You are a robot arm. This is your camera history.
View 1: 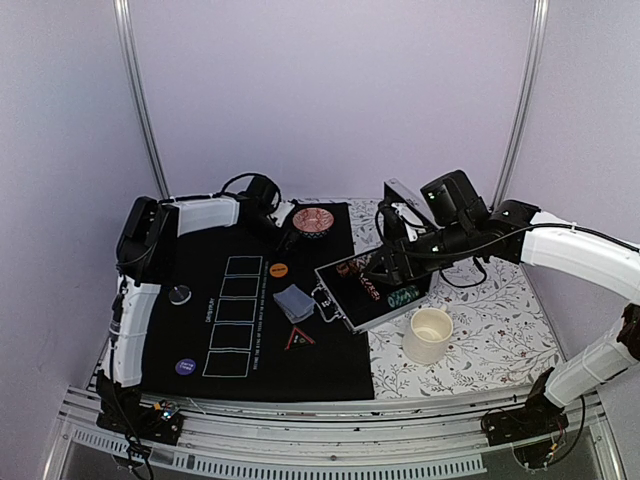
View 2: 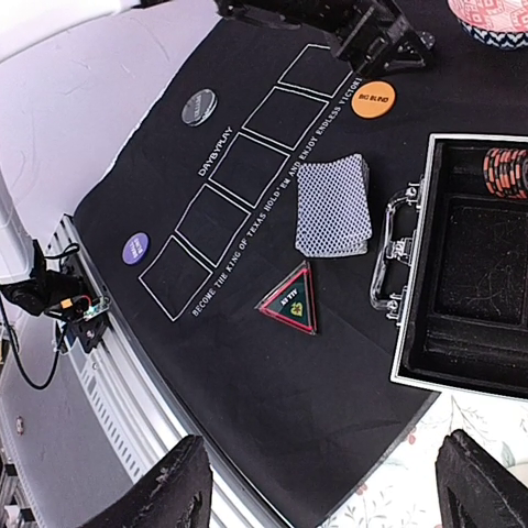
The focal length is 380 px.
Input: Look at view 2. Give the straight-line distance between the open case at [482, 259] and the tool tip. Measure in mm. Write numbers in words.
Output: Two hundred thirty-two millimetres.
